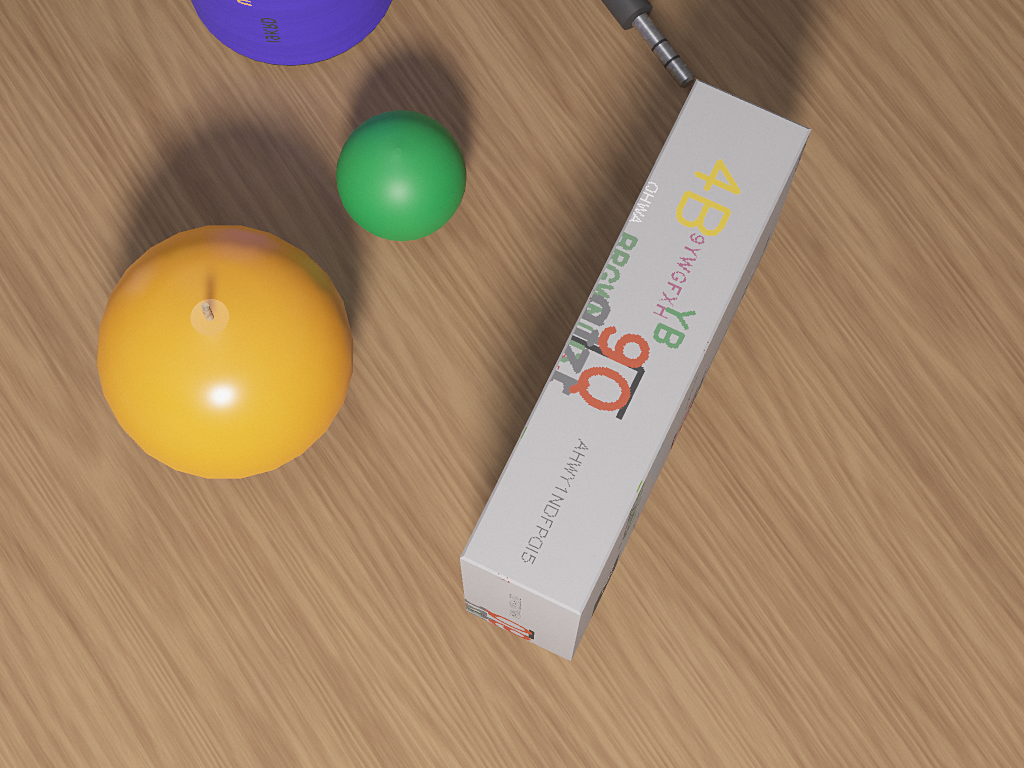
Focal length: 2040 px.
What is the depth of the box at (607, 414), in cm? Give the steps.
True size ≈ 17.8 cm
Opposite edges: (506, 629), (754, 104)
Size in pixels = sqrt((754 - 506)^2 + (629 - 104)^2) = 581 px
Distance from the camera = focal length * true size / size in pixels = 2040 * 17.8 / 581 = 62.5 cm
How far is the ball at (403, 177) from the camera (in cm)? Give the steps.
True size ≈ 4.2 cm
Opposite edges: (355, 129), (447, 221)
Size in pixels = sqrt((447 - 355)^2 + (221 - 129)^2) = 130 px
Distance from the camera = focal length * true size / size in pixels = 2040 * 4.2 / 130 = 65.9 cm
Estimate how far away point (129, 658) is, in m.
0.65
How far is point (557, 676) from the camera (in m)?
0.65
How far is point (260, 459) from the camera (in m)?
0.62
